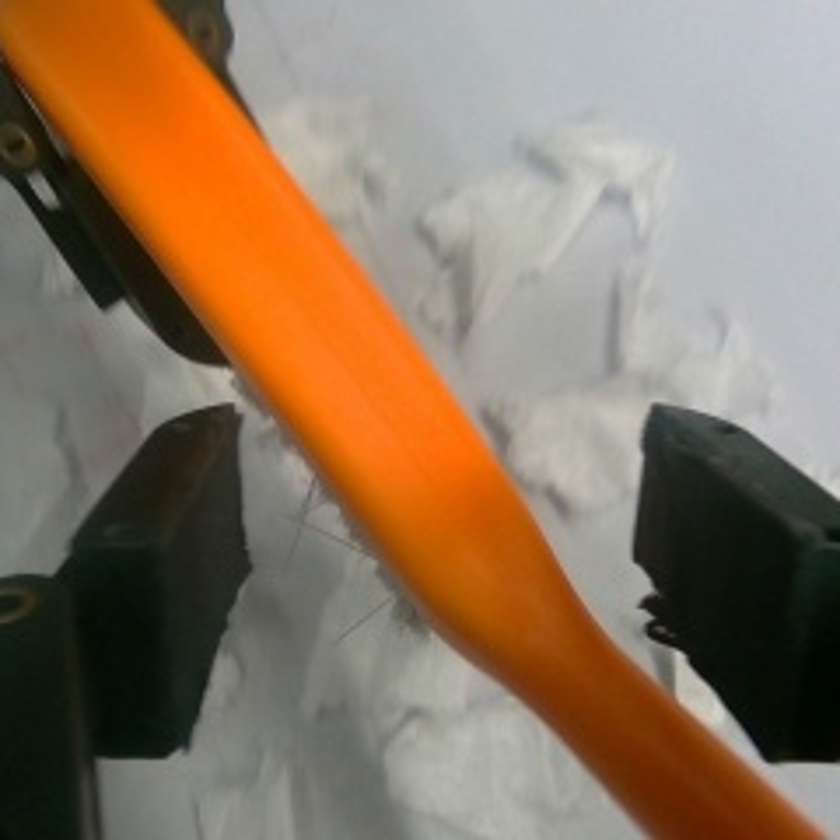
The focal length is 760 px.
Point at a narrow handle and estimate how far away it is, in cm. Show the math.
Location: (334, 351)
Edge pixels: (326, 486), (446, 390)
Size in the image = √((446 - 326)² + (486 - 390)²) = 154 px
Real size ≈ 1.7 cm
Distance from the camera = focal length × real size / size in the image = 760 × 1.7 / 154 = 8.4 cm
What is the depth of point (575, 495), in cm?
22.0
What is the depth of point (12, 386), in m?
0.21
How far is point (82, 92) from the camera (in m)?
0.09
